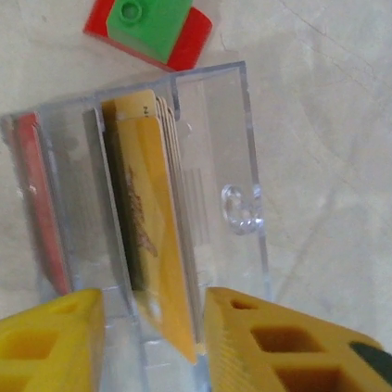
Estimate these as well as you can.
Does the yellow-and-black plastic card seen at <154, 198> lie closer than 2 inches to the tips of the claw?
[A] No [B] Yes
B
